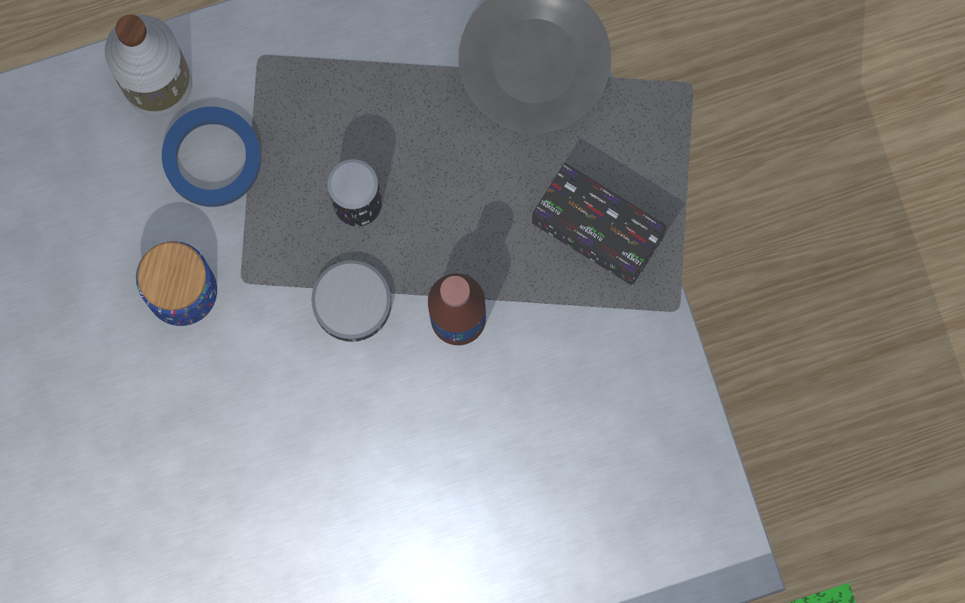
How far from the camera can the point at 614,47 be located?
5.105 m

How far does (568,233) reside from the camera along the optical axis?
160.88 inches

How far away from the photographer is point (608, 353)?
4.148 m

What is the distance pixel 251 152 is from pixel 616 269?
0.414 m

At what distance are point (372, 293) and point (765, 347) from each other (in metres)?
1.055

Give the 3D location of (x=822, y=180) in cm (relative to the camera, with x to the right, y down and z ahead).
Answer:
(44.9, -16.0, 508.0)

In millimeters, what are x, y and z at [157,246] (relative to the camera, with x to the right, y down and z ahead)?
(-341, -58, 4038)

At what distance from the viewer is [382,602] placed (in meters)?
4.116

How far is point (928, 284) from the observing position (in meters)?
5.062

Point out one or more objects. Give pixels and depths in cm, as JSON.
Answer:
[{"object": "box", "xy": [598, 224], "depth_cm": 408.7}, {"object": "jar", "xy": [176, 283], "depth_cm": 403.2}]

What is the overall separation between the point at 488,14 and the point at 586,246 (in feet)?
0.946

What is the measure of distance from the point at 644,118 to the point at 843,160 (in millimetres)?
954

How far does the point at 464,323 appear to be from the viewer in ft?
13.125

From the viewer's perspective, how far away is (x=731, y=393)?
5.046m

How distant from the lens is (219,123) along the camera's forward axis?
4174 mm
